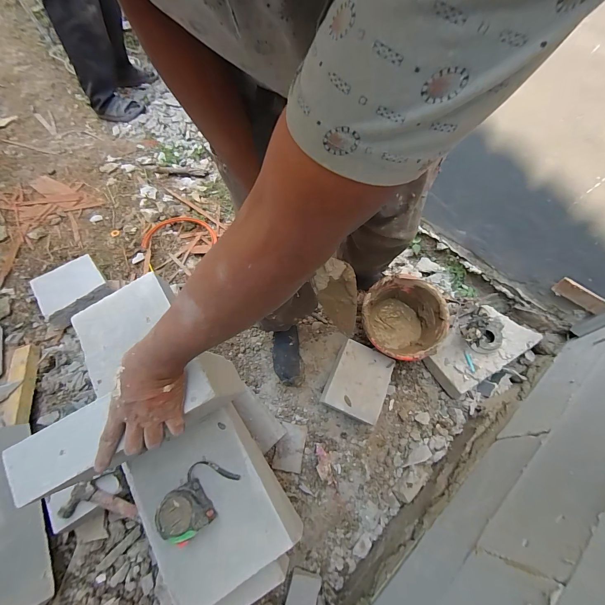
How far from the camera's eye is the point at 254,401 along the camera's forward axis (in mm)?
870

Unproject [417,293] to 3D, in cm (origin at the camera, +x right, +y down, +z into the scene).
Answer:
(35.7, -2.8, 94.0)

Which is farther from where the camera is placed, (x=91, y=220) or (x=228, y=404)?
(x=91, y=220)

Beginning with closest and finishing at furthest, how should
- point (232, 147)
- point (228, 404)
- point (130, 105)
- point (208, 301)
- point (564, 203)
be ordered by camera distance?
point (208, 301), point (232, 147), point (228, 404), point (564, 203), point (130, 105)

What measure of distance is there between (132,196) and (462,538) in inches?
61.18

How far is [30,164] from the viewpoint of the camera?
1.37 metres

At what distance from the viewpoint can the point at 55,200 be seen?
1262 millimetres

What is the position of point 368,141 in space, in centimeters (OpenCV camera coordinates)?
(3.0, -7.4, 14.0)

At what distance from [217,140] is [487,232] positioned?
88.3 cm

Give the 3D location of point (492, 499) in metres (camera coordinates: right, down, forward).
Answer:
(0.366, 0.380, 0.584)

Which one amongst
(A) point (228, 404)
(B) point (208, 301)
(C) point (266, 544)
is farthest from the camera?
(A) point (228, 404)

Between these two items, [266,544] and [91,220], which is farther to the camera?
[91,220]

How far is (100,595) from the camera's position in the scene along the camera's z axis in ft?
2.17

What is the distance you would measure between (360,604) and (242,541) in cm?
34.1

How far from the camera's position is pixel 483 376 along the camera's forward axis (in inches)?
34.91

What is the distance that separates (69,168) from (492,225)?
1731 mm

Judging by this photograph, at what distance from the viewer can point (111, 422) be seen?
36.1cm

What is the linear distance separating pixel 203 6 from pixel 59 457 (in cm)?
48.2

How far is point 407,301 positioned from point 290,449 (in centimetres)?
57.7

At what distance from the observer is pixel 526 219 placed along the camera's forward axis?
842 millimetres

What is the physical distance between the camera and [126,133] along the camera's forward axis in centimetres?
149.7

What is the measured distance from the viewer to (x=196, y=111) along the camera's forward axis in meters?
0.38

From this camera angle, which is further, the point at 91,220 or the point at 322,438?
the point at 91,220
